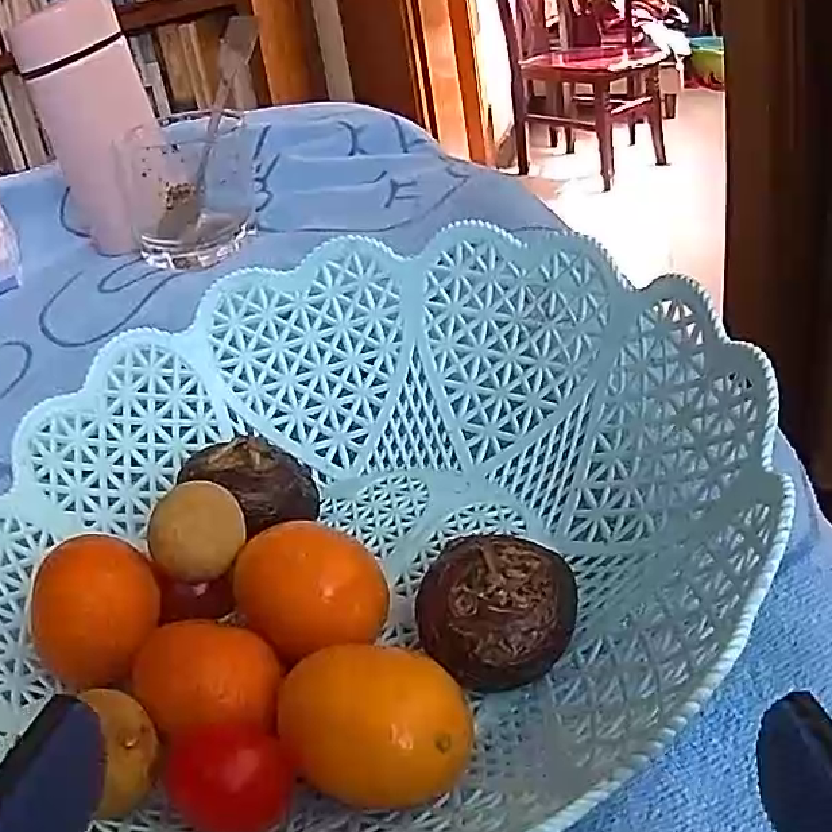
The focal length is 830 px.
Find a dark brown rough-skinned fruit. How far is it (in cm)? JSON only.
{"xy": [496, 598], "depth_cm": 18.6}
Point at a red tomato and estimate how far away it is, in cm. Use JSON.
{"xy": [227, 773], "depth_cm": 15.4}
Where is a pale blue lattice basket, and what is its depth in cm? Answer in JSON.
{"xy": [482, 384], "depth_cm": 25.9}
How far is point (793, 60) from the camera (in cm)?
68.2
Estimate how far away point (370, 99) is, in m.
1.400
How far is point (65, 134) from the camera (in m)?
0.416
